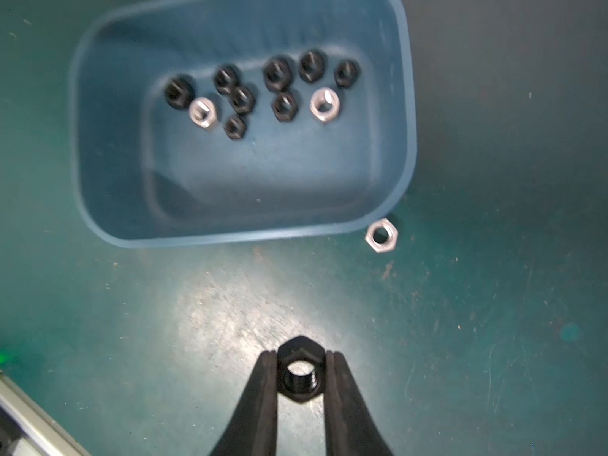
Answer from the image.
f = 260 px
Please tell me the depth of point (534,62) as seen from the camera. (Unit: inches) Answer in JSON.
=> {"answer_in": 8}
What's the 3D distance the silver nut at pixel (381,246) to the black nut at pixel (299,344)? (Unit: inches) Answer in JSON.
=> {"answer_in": 6}
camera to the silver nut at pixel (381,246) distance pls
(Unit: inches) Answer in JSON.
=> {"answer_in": 8}
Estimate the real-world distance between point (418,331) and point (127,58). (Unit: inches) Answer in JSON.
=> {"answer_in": 13}
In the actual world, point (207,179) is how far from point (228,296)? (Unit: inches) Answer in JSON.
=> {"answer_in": 4}
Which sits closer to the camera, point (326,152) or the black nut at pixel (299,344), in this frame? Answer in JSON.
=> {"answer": "black nut at pixel (299,344)"}
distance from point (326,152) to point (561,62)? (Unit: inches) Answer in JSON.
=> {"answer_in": 8}
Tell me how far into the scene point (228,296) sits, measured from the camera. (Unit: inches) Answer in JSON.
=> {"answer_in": 9}
